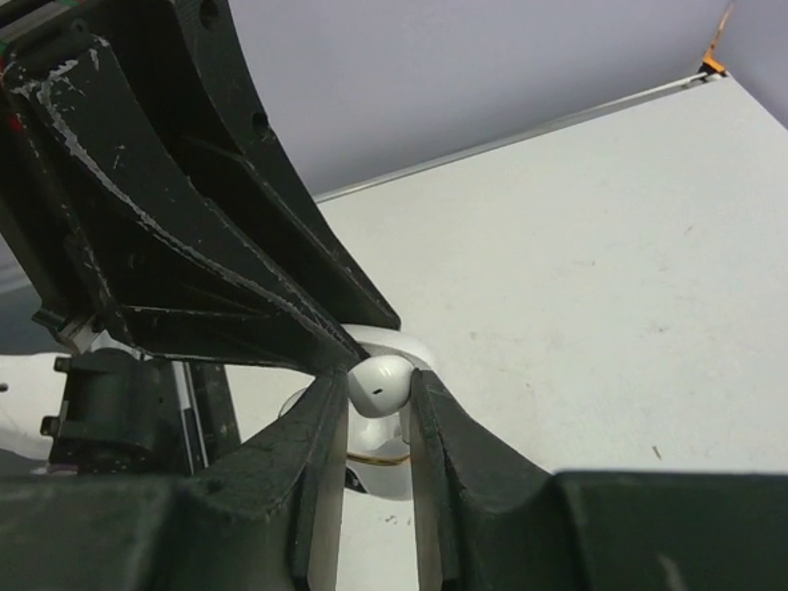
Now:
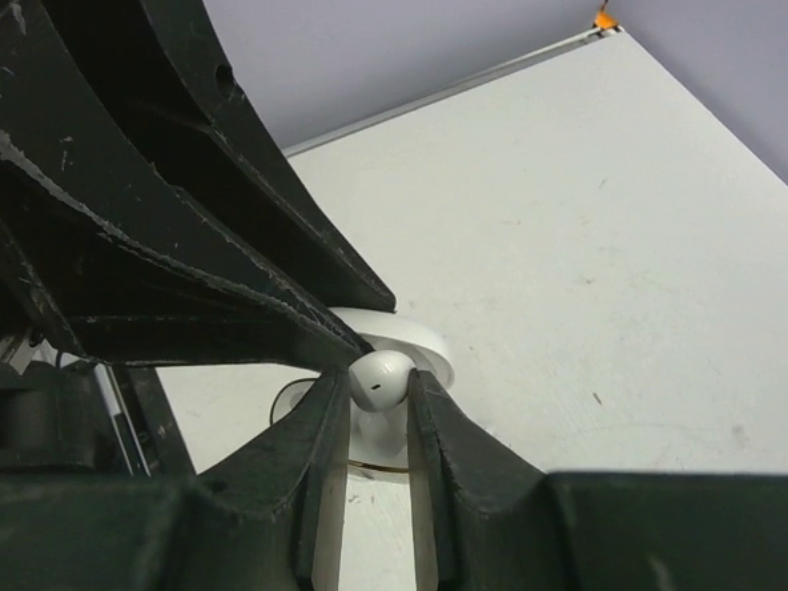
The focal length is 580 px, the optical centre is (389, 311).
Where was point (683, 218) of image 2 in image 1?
[776, 273]
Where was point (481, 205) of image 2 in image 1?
[556, 244]
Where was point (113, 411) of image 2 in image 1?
[184, 406]
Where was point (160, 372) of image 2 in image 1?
[227, 374]
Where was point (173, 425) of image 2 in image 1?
[234, 425]
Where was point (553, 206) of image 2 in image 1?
[631, 250]
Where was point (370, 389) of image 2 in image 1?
moved
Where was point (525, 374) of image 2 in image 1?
[581, 417]
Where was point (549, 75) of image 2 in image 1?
[643, 118]
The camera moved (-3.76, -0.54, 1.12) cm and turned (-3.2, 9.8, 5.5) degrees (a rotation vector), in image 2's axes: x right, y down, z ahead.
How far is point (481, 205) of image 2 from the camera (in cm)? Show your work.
Match in image 1: (556, 244)
Lens distortion: small
With the camera's turn undone = (556, 244) rotated by (3.2, -9.8, -5.5) degrees = (445, 203)
Shift in x = 445 − 481 = -36 px
Pixels from centre = 445 − 389 = 56 px
Depth = (focal length × move right − pixels from centre × move ahead) / shift = (580 × (-3.76) − 56 × 1.12) / (-36) = (-2180.8 − 62.72) / (-36) = -2243.52 / (-36) = 62.3 cm
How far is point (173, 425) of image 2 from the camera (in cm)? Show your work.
Match in image 1: (234, 425)
Lens distortion: small
With the camera's turn undone = (234, 425) rotated by (3.2, -9.8, -5.5) degrees = (135, 418)
Shift in x = 135 − 173 = -38 px
Pixels from centre = 135 − 389 = -254 px
Depth = (focal length × move right − pixels from centre × move ahead) / shift = (580 × (-3.76) − (-254) × 1.12) / (-38) = (-2180.8 − (-284.48)) / (-38) = -1896.32 / (-38) = 49.9 cm
